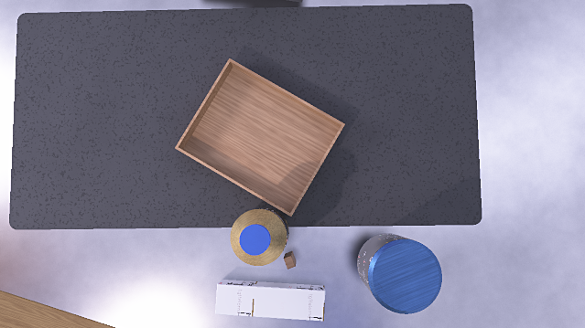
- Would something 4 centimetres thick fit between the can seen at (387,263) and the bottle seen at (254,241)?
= yes
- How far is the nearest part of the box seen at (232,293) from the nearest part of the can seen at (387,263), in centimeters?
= 4
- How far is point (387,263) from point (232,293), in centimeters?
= 19
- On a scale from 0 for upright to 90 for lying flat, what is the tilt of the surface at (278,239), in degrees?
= 35
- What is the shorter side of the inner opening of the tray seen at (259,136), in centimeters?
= 12
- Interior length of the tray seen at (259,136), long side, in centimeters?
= 16
